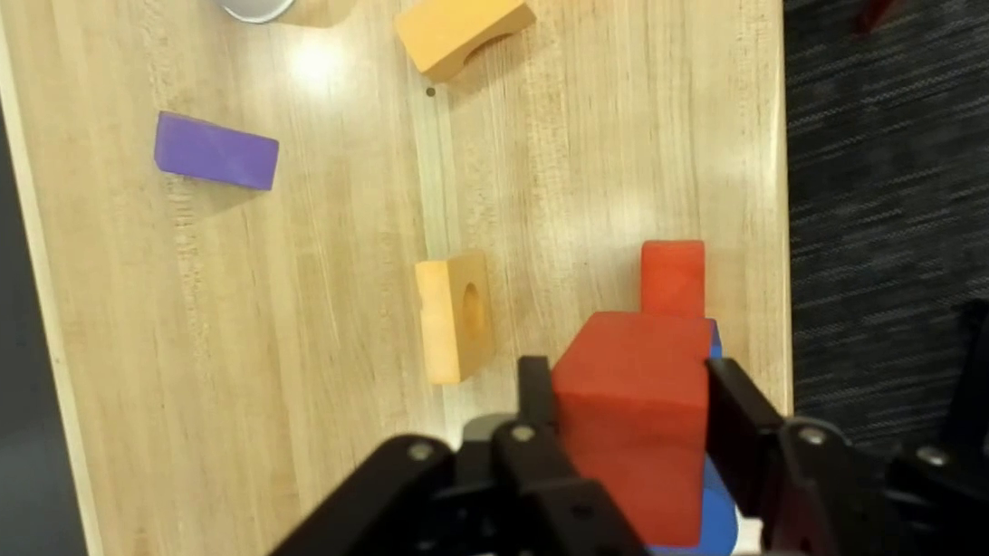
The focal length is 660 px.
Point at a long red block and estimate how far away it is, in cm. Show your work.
Location: (672, 276)
Edges: (640, 278), (705, 278)
Apparent size = 705 - 640 = 65 px
Physical size ≈ 3.7 cm
Distance = focal length * physical size / apparent size = 660 * 3.7 / 65 = 37.6 cm
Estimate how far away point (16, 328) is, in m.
2.200
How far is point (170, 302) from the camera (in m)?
0.536
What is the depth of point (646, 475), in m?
0.150
